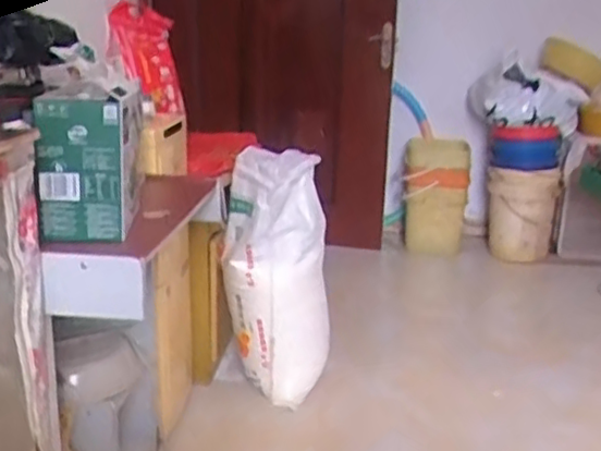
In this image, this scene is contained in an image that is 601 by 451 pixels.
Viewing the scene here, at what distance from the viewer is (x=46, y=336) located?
41.53 inches

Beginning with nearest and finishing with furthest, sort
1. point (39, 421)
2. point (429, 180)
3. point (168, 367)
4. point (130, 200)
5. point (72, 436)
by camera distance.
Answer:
point (39, 421) → point (130, 200) → point (72, 436) → point (168, 367) → point (429, 180)

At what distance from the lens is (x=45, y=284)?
3.401 ft

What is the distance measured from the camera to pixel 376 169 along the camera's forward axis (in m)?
2.78

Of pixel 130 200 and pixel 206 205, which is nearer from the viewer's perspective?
pixel 130 200

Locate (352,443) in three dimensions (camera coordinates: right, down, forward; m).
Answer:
(0.145, 0.612, 1.946)

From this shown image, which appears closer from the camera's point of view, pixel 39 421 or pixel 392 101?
pixel 39 421

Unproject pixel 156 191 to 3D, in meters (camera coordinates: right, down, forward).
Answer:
(-0.303, -0.072, 1.477)

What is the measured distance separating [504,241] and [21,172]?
2.15 meters

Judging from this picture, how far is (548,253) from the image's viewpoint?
2.69 metres

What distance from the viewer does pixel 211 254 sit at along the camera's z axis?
1908mm

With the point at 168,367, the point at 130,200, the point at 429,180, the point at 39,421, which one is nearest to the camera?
the point at 39,421

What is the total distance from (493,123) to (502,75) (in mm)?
189

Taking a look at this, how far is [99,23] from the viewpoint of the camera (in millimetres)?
1860

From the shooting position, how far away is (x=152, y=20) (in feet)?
6.61

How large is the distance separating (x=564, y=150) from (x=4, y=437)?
207.2 cm

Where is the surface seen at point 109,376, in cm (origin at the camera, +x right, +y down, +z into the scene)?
(-41.0, 32.4, 151.5)

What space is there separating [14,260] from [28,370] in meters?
0.17

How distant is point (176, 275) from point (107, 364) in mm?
307

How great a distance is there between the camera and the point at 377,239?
283.3cm

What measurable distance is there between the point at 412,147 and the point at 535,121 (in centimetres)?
50.4

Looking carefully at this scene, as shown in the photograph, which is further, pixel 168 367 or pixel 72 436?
pixel 168 367

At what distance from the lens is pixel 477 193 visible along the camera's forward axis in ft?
8.82
